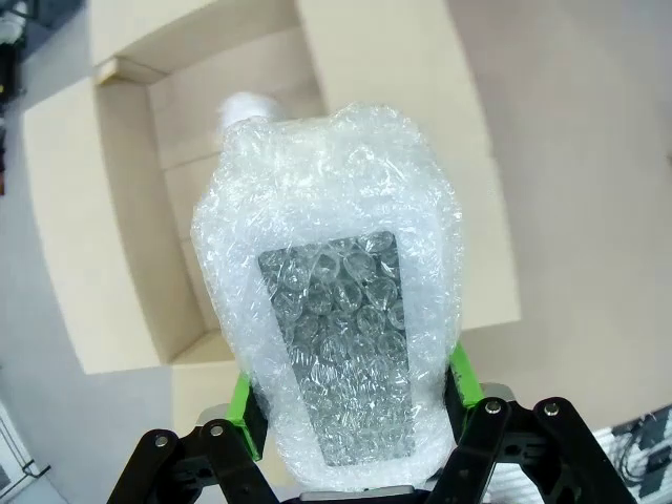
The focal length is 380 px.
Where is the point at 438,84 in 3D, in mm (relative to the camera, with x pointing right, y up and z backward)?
(82, 135, -272)

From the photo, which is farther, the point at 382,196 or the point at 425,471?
the point at 425,471

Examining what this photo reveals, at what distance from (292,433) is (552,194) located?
375 mm

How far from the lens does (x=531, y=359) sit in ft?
1.35

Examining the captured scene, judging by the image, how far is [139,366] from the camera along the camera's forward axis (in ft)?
1.29

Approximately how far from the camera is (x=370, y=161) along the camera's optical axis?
0.10 meters

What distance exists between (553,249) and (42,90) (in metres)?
2.32

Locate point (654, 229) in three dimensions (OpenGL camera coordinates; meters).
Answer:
(0.391, 0.033, -0.346)

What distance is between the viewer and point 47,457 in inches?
86.57

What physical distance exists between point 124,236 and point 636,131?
600mm

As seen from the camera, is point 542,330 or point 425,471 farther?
point 542,330

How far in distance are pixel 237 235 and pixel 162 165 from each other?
42.0cm

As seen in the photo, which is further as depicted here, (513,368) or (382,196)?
(513,368)

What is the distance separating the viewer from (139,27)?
31.2 centimetres

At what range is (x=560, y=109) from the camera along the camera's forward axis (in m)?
0.35

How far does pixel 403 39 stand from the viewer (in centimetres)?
26.9

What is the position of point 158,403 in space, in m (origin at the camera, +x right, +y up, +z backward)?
(-0.479, -0.400, -0.903)

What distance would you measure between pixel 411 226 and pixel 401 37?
0.24m

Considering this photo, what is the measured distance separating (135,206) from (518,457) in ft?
1.42

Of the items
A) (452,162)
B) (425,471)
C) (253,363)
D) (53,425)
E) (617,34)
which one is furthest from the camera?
(53,425)

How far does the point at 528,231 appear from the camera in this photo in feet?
1.26

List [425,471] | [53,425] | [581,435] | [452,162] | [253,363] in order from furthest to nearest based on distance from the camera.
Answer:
[53,425], [452,162], [425,471], [253,363], [581,435]

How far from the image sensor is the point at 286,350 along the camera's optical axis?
0.11 meters
